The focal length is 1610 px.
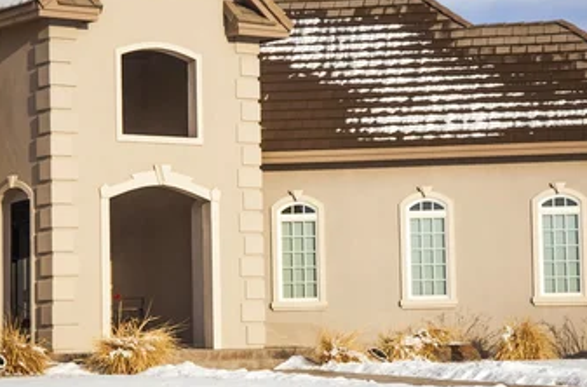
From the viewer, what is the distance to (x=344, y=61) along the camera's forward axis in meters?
28.6

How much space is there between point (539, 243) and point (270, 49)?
19.7 ft

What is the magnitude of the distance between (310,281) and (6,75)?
6.39 m

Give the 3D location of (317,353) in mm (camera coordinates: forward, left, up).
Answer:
(24541, -371, -2427)

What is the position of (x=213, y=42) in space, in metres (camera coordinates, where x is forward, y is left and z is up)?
(24.97, 1.24, 2.34)

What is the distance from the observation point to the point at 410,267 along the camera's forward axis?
2722 cm

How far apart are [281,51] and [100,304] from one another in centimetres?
741

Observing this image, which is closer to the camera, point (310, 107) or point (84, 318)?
point (84, 318)

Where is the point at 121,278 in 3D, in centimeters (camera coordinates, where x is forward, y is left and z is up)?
(2735, 293, -144)

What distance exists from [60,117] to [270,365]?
4.78m

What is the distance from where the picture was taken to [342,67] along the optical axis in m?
28.5

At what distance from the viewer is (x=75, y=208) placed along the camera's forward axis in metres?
23.4

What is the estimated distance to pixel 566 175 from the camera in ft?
89.7

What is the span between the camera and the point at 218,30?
25.0 m

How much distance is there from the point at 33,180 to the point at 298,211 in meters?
5.44

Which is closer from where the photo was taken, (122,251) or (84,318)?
(84,318)

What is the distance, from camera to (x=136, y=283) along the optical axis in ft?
89.8

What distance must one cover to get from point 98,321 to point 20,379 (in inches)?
105

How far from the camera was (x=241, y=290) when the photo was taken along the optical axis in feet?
81.1

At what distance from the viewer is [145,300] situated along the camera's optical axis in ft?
89.4
